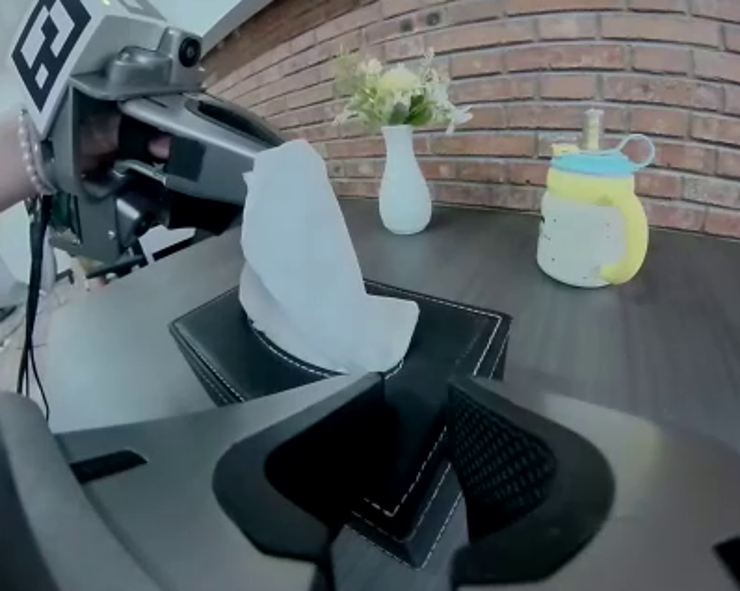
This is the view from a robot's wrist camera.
Pixel (629, 292) lies at roughly 26.5 centimetres from the camera.
From the viewpoint of this photo, pixel (536, 54) is 35.2 centimetres away.
As the crow flies, pixel (462, 212) to pixel (196, 129) is 58.2 centimetres.
Seen from the camera, of pixel (462, 212) and pixel (341, 315) the further one is pixel (462, 212).
Pixel (196, 129) sits 10.5 centimetres from the camera.
Pixel (536, 54) and pixel (279, 387) sit about 64.9 centimetres from each other.
Measured point to point, pixel (341, 315) and pixel (629, 292) are 35.8 centimetres apart.
Between pixel (279, 387) and pixel (607, 264), the one that comes first in depth is pixel (279, 387).
